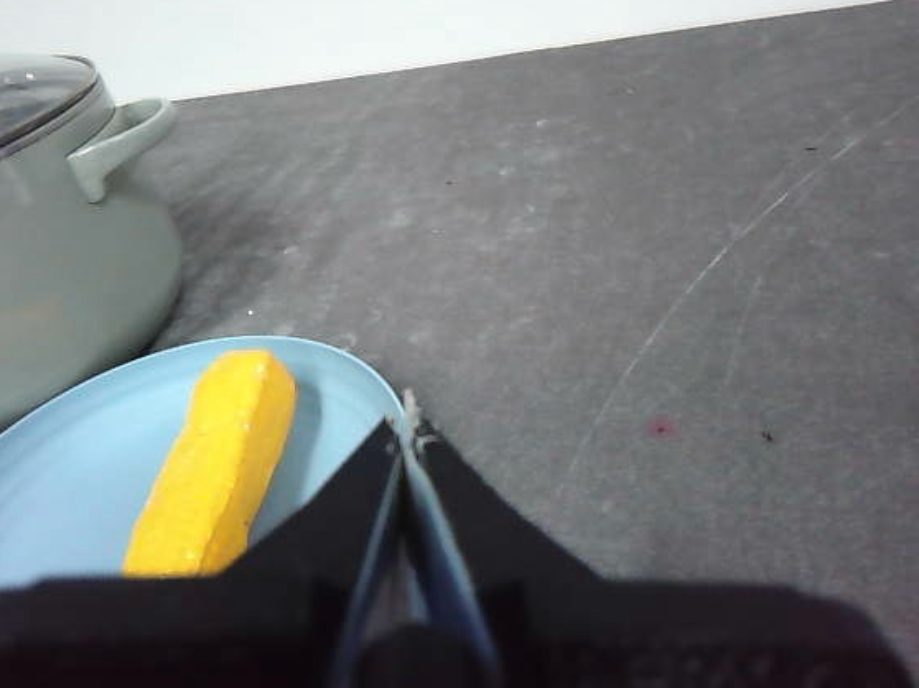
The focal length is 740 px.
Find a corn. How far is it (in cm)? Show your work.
Position in the image: (214, 466)
Opposite edges: (169, 451), (268, 493)
Apparent size = √((268 − 169)² + (493 − 451)²) = 108 px
True size ≈ 4.1 cm
Distance = focal length × true size / apparent size = 740 × 4.1 / 108 = 28.1 cm
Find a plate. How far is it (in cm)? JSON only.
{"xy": [48, 474], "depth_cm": 32.6}
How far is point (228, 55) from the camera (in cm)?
81.3
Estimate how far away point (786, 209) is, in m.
0.396
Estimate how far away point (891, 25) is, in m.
0.591
